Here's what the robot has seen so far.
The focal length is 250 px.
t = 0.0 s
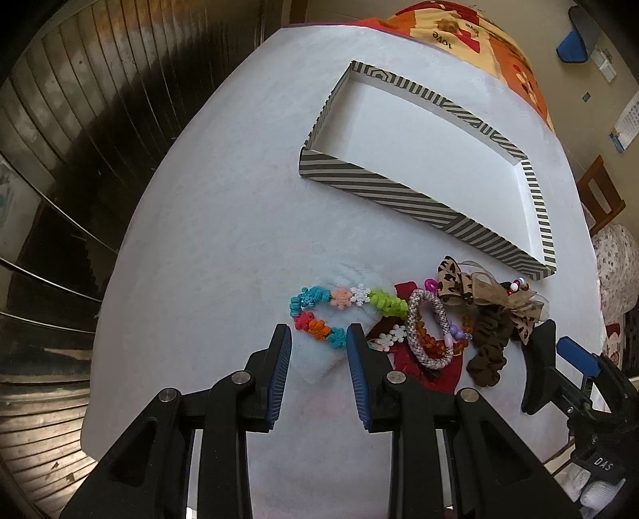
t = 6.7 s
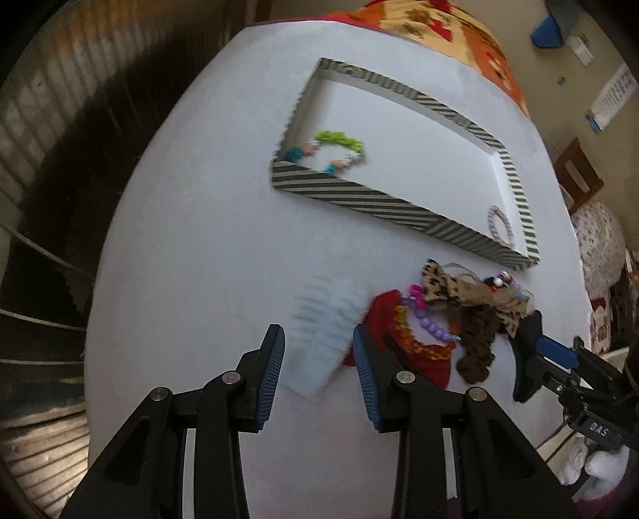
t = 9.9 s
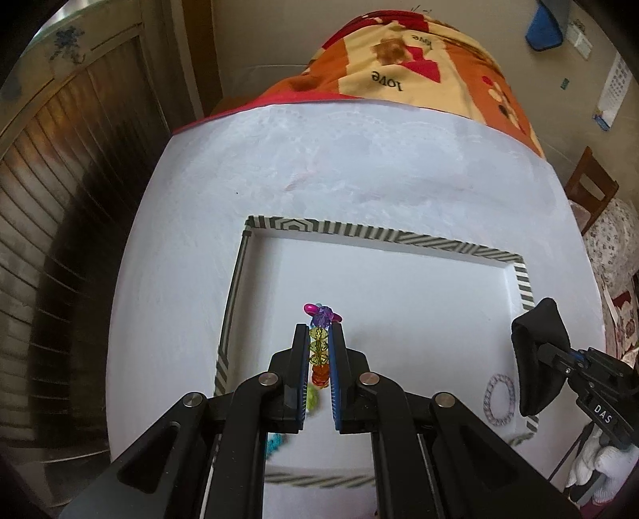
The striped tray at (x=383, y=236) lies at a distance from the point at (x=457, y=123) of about 24.5 centimeters.
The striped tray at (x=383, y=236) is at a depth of 23.3 centimeters.
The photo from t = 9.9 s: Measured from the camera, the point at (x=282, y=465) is 16.0 centimeters away.
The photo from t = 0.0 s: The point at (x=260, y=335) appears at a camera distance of 16.7 centimeters.
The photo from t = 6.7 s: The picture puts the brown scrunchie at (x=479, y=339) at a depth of 18.4 centimeters.
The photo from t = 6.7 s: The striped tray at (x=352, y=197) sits 19.3 centimeters from the camera.
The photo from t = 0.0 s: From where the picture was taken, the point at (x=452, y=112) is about 27.9 centimeters away.
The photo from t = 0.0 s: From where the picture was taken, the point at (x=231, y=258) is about 17.9 centimeters away.
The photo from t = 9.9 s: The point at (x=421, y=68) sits 28.8 centimeters from the camera.
